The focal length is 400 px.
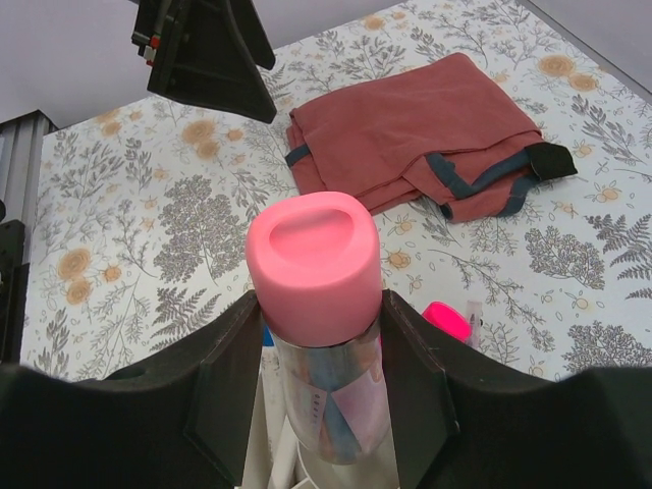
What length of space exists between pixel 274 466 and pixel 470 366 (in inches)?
7.96

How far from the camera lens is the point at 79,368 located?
377mm

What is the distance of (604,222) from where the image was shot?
14.20 inches

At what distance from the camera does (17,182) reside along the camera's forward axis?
0.538 metres

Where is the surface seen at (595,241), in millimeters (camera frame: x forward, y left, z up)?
(353, -240, 6)

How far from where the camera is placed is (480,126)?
0.408 m

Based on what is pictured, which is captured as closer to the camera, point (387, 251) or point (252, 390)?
point (252, 390)

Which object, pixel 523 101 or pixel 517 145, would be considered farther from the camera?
pixel 523 101

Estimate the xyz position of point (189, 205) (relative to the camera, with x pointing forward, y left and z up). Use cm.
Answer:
(46.0, 15.7, 5.0)

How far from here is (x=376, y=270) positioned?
0.382 ft

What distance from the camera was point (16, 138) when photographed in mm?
594

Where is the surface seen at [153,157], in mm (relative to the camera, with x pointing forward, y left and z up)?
(515, 224, 118)

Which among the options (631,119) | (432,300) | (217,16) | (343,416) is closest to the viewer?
(343,416)

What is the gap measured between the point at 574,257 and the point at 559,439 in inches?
14.37

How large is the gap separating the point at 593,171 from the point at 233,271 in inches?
14.55

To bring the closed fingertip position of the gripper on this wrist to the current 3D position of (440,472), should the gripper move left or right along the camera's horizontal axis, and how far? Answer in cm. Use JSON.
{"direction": "right", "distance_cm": 2.2}

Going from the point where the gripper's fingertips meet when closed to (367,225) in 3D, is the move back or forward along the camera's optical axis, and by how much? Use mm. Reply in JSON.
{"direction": "back", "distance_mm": 35}

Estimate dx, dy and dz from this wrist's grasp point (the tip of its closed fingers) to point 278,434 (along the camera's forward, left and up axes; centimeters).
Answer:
(9.5, 2.8, -9.5)

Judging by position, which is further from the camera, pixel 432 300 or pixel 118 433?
pixel 432 300

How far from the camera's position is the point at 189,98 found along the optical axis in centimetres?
26.2

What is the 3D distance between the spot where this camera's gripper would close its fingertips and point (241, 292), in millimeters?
254

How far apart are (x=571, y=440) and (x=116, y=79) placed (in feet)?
2.340

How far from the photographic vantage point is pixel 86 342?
1.280 feet

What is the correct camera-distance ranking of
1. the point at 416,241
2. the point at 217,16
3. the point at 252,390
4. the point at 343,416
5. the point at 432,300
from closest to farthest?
the point at 252,390 < the point at 343,416 < the point at 217,16 < the point at 432,300 < the point at 416,241

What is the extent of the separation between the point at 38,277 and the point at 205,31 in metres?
0.363

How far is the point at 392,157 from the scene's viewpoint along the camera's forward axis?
0.407 m

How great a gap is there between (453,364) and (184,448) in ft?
0.172
